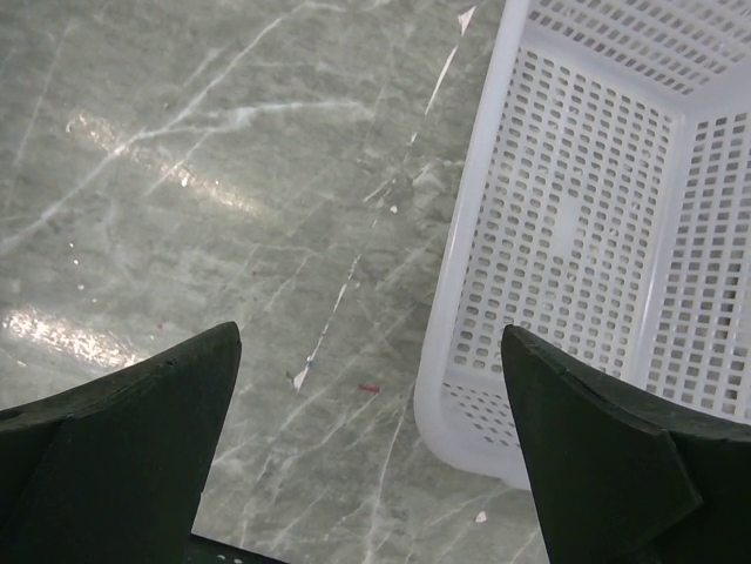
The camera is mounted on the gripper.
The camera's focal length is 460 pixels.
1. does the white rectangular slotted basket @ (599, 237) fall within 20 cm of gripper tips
No.
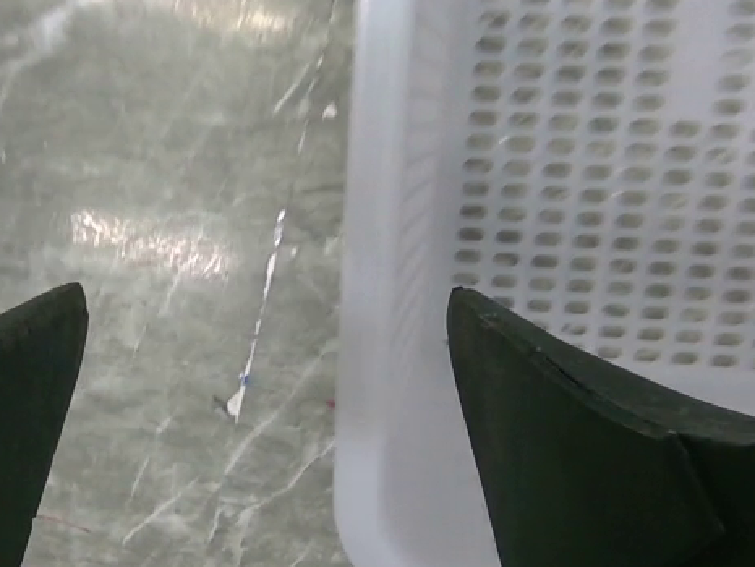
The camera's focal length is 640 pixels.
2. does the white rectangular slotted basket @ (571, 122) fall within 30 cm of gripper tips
Yes.
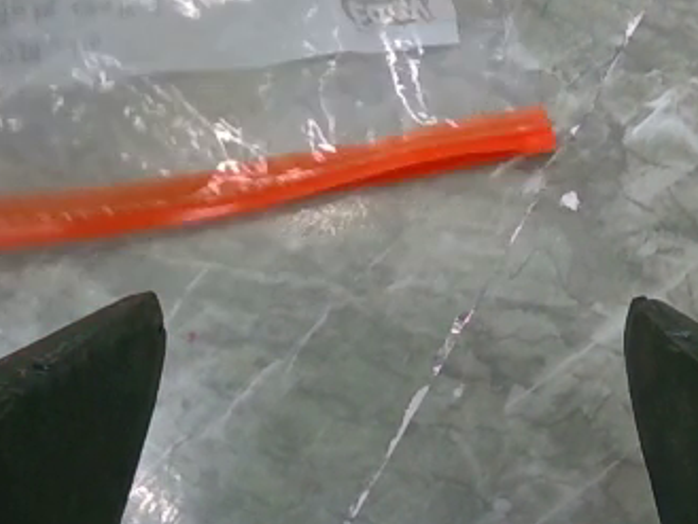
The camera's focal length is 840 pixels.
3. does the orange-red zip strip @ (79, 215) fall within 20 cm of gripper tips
Yes.
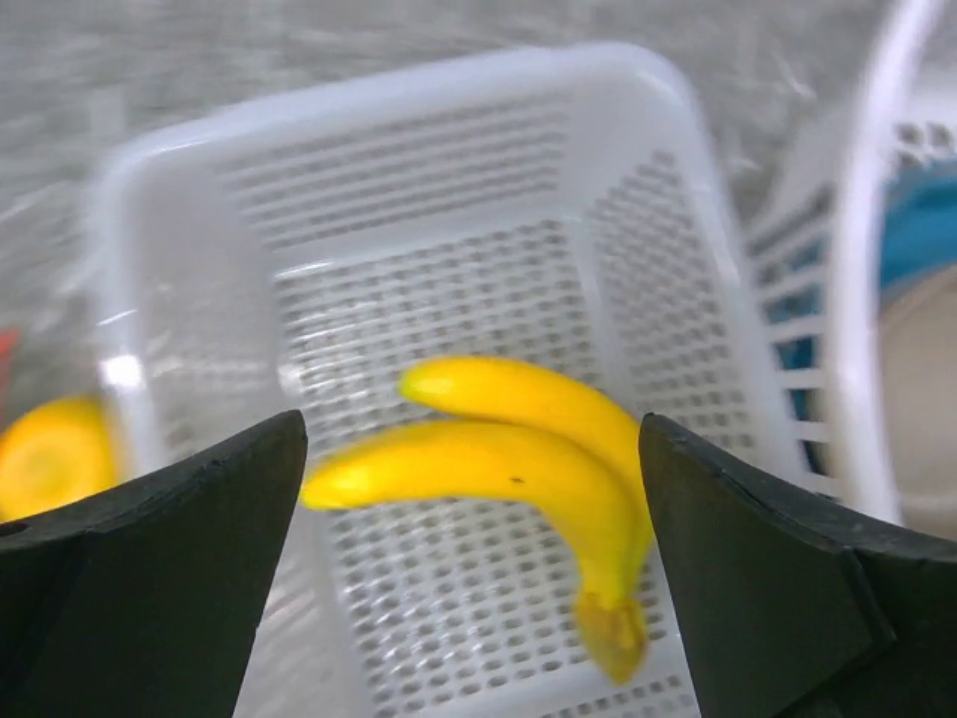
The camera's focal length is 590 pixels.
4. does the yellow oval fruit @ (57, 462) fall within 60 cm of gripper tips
Yes.
